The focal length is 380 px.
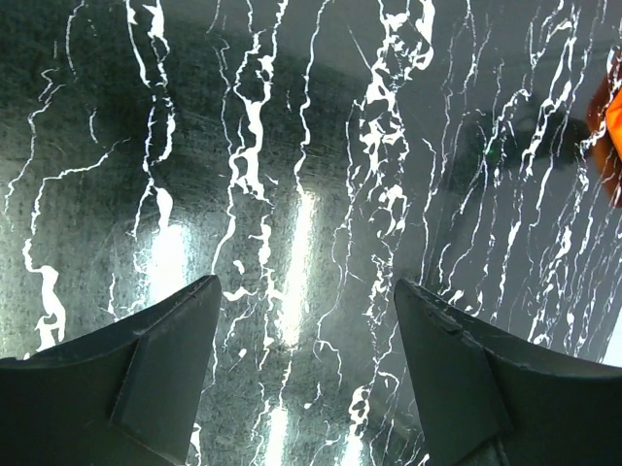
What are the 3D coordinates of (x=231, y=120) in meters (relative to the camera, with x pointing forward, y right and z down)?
(0.233, -0.050, -0.071)

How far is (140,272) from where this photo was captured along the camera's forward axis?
228mm

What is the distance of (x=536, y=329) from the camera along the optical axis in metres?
0.511

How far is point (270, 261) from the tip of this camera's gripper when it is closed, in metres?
0.126

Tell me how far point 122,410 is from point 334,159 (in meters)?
0.230

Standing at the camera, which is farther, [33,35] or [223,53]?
[223,53]

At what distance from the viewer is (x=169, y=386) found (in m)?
0.097

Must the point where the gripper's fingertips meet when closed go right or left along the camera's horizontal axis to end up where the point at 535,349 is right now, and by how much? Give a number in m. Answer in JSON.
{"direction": "right", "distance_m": 0.050}

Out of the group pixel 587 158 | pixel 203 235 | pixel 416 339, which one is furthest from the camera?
pixel 587 158

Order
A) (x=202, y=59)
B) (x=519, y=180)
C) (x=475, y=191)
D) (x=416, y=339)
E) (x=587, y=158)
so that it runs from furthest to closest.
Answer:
(x=587, y=158)
(x=519, y=180)
(x=475, y=191)
(x=202, y=59)
(x=416, y=339)

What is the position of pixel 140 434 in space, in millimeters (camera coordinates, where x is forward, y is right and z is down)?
(81, -37, 43)

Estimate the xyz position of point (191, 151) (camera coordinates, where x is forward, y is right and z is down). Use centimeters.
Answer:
(22.5, -7.2, -5.1)

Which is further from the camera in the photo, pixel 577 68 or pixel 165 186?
pixel 577 68

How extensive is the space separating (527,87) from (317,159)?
0.815ft

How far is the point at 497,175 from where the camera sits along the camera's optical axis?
380mm

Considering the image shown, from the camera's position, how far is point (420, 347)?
0.118 meters

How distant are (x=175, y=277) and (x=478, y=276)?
31.5 centimetres

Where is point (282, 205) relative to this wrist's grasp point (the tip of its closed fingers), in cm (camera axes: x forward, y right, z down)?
(11.6, -1.9, -4.1)

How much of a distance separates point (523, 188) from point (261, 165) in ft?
1.010

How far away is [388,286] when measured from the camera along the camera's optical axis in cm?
34.1

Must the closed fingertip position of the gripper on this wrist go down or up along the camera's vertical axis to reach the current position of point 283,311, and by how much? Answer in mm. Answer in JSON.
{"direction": "down", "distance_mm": 38}

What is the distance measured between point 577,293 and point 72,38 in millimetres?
647

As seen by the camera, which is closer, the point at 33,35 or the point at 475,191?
the point at 33,35

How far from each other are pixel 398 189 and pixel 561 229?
0.290m

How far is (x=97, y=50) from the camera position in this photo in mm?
190

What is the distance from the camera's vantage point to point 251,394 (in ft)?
0.963

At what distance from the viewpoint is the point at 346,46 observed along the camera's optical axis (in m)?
0.259
